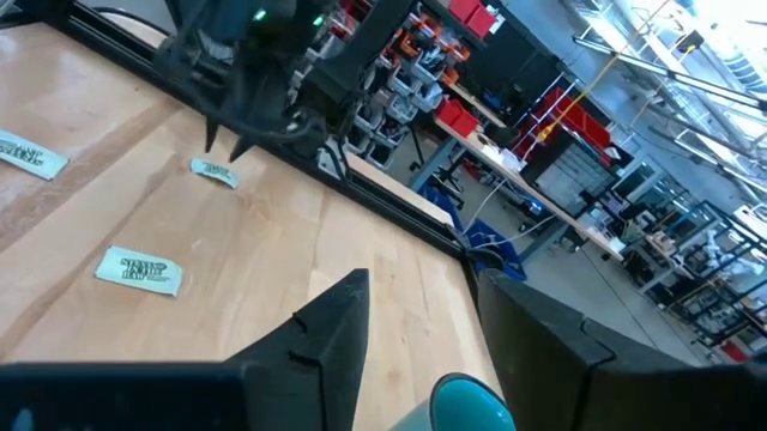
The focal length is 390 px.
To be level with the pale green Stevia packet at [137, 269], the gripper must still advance 19 centimetres.
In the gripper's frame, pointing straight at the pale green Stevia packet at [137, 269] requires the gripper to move down.
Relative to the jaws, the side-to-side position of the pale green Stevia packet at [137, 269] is 22 centimetres to the left.
